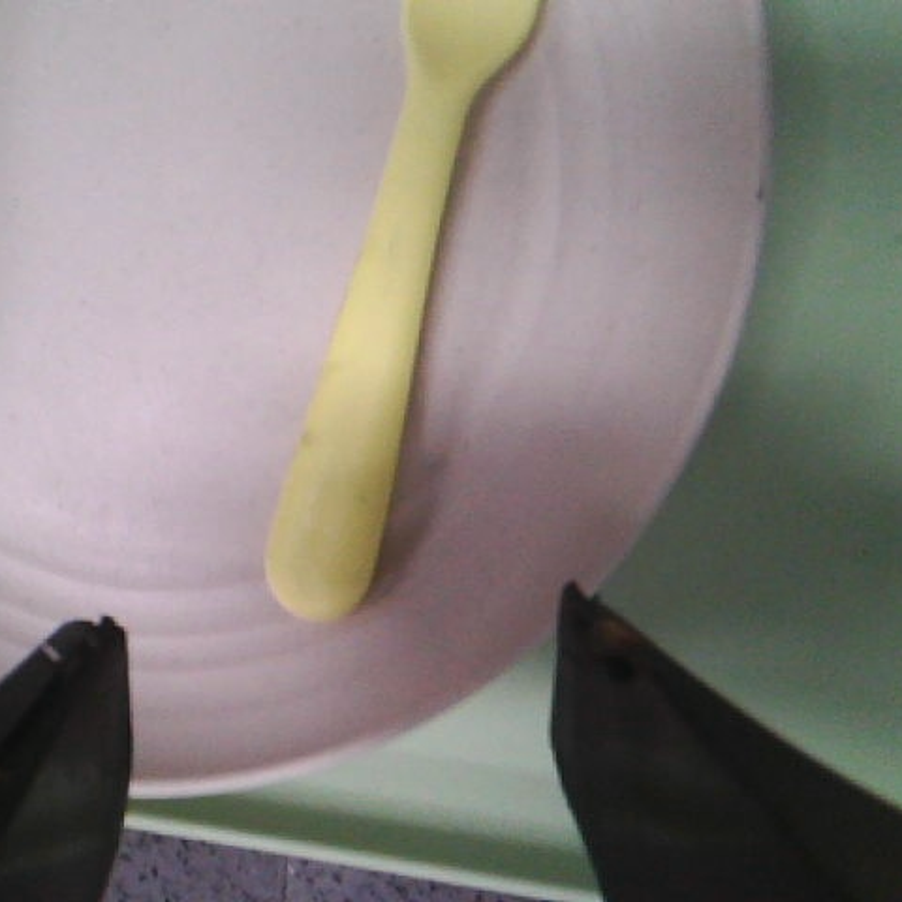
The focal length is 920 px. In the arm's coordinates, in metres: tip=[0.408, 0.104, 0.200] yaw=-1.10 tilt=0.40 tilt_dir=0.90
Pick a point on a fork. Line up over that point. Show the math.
Fork: pixel (333, 506)
Where the gripper would land: (395, 593)
Gap right in the picture ≈ -0.013 m
Gap up in the picture ≈ 0.017 m
Picture right, in the arm's axes = (cos(yaw), sin(yaw)) = (cos(-1.10), sin(-1.10)) = (0.454, -0.891)
Picture up, in the arm's axes = (-sin(yaw), cos(yaw)) = (0.891, 0.454)
Move = gap right × picture right + gap up × picture up = -0.013 × (0.454, -0.891) + 0.017 × (0.891, 0.454) = (0.009, 0.019) m
Target = tip + move = (0.408, 0.104) + (0.009, 0.019) = (0.417, 0.123) m
Distance to move = √(0.009² + 0.019²) = 0.021 m
Lined up before the move (within 0.02 m)? 0.021 ≥ 0.02, so no
